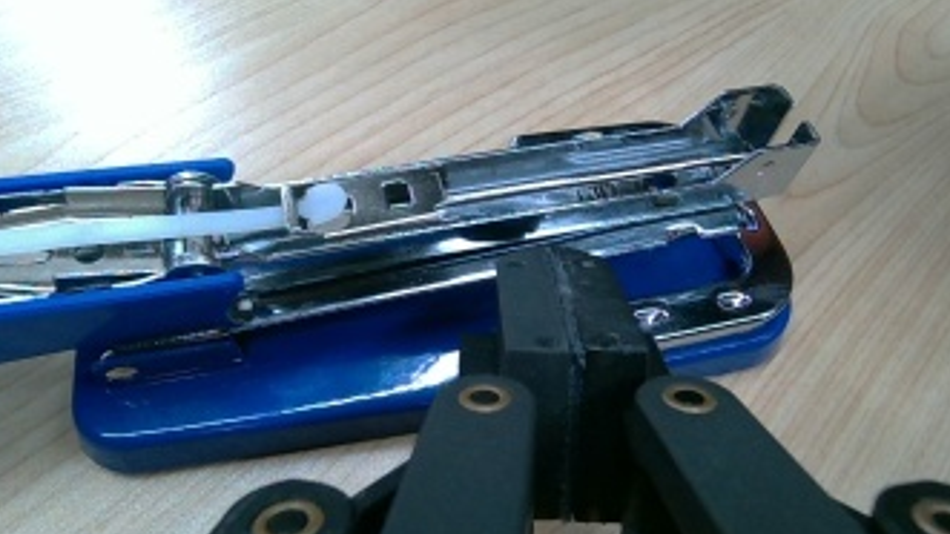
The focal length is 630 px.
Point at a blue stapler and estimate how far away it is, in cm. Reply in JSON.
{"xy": [262, 308], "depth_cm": 9.9}
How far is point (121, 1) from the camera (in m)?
0.172
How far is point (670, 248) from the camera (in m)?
0.120
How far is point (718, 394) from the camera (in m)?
0.071
